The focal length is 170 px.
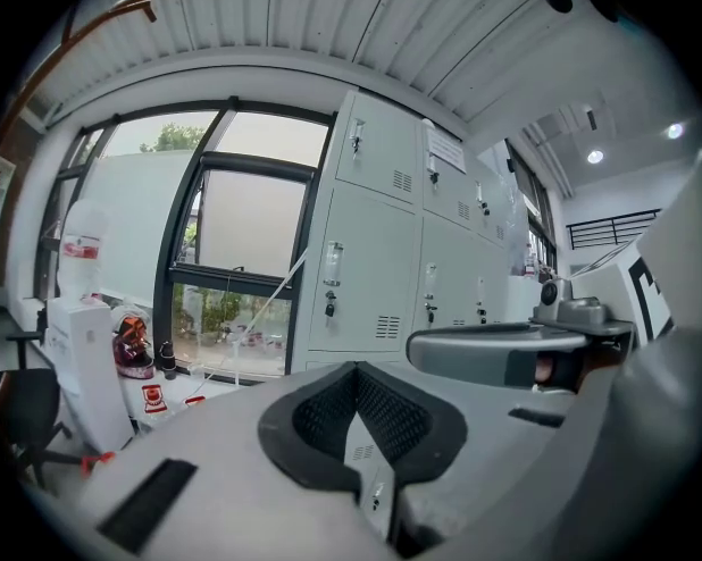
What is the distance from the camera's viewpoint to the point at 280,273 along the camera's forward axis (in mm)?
1138

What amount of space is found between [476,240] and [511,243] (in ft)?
1.211

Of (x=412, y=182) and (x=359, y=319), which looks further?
(x=412, y=182)

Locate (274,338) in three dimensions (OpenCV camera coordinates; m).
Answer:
(-0.566, 0.433, 1.173)

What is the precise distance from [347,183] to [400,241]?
0.221 meters

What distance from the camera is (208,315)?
105.1 cm

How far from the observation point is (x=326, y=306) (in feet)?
1.230

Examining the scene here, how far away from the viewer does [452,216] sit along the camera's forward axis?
0.547 m

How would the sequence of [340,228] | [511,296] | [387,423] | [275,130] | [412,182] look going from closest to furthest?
[387,423] → [340,228] → [412,182] → [511,296] → [275,130]

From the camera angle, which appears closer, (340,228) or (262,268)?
(340,228)

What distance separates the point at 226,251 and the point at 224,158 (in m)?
0.676

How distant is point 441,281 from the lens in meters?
0.517

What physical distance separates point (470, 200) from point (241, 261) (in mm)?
1385

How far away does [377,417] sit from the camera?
8.1 centimetres

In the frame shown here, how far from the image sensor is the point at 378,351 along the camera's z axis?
448 millimetres

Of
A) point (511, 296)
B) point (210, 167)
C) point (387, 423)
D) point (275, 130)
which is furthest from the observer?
point (275, 130)

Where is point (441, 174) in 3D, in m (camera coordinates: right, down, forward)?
(0.342, -0.403, 0.542)

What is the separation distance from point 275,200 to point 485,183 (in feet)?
4.268

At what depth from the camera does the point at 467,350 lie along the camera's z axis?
0.238 feet

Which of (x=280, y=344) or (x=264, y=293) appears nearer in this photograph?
(x=264, y=293)

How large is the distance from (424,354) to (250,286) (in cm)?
111.9

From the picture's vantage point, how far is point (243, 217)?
107.4 cm

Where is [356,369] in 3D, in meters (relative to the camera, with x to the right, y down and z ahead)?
(0.003, 0.055, 0.099)
